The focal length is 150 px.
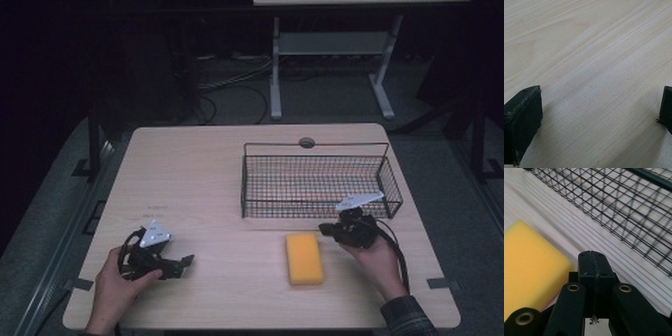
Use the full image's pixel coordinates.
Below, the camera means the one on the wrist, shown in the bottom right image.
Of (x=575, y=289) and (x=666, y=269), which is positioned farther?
(x=666, y=269)

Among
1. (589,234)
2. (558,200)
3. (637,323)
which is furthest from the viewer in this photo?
(558,200)

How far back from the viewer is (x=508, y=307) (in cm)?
10.3

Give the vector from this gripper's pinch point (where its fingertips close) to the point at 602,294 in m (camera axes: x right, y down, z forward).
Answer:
(0.008, 0.015, -0.036)

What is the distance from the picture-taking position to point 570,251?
155mm

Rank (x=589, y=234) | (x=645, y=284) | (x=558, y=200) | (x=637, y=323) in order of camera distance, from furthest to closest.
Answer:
(x=558, y=200), (x=589, y=234), (x=645, y=284), (x=637, y=323)

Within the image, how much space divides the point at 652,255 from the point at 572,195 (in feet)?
0.382

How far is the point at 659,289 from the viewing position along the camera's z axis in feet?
0.444

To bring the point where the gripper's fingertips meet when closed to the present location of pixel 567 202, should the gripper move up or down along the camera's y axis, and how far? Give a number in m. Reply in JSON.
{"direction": "up", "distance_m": 0.068}

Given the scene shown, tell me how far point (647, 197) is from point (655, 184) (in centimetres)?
10.8

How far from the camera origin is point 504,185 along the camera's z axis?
0.205 metres

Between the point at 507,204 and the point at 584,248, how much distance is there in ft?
0.392

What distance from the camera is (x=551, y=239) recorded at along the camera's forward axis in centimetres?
16.2

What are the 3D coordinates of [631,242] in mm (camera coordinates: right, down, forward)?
(43, -9, 156)

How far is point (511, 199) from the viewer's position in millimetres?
192

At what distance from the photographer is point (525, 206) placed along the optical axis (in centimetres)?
18.5

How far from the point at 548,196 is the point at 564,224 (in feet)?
0.168

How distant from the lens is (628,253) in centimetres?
15.1

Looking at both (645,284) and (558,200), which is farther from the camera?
(558,200)

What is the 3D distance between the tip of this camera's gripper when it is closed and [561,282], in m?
0.029

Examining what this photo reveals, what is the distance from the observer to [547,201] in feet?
0.614

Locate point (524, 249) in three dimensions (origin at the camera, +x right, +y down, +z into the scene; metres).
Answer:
(-0.053, -0.002, 0.123)

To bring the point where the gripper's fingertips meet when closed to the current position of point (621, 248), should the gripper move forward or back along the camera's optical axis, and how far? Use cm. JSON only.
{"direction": "forward", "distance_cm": 4.1}

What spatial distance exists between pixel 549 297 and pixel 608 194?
137 millimetres

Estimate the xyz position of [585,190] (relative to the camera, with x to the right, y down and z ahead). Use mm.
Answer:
(-3, -77, 190)

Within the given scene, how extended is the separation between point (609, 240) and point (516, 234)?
0.091 m

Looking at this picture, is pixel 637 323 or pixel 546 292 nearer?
pixel 637 323
